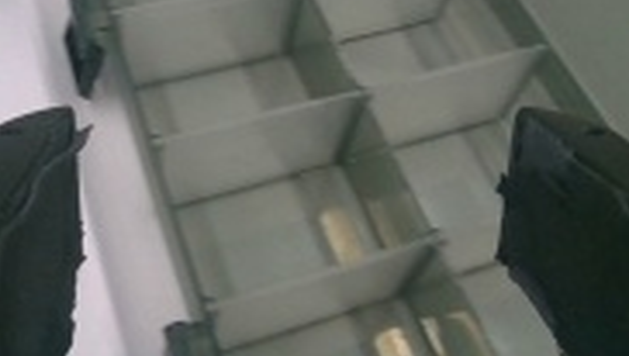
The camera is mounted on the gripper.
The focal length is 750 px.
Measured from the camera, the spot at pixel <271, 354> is 0.219 m away.
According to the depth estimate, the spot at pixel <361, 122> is 0.226 m from the camera.
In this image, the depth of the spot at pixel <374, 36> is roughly 0.284 m.
